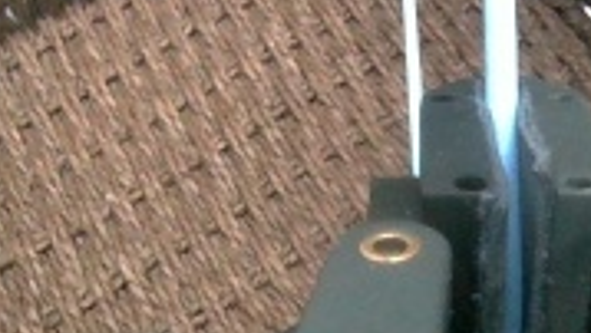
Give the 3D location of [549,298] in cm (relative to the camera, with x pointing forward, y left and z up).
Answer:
(8.4, -3.1, -1.6)

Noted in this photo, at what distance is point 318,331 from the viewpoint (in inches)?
2.66

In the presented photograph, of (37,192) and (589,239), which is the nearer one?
(589,239)

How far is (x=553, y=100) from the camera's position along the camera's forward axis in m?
0.107

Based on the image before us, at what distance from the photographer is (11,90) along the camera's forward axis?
0.953 feet

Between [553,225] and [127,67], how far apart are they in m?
0.229

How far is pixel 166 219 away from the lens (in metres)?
0.252

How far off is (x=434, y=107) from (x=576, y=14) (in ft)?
0.588

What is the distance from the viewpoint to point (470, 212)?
0.085 metres

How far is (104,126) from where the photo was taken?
0.276m

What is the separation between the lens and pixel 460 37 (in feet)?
0.885

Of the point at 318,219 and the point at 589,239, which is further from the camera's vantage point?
the point at 318,219

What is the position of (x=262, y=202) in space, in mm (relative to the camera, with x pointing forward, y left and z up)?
(248, 10, -12)

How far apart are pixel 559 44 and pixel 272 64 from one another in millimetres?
109

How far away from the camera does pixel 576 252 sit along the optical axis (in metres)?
0.082

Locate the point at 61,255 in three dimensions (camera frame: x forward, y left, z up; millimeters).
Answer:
(251, 74, -29)

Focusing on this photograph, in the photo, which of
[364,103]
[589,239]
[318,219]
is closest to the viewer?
[589,239]

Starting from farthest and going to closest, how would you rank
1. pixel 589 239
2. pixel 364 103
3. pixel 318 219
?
pixel 364 103, pixel 318 219, pixel 589 239

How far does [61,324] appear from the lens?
23.8 cm

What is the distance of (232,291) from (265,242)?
19 millimetres

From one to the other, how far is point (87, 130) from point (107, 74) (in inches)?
0.98

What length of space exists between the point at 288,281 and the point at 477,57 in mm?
109

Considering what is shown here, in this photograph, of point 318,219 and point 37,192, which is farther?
point 37,192
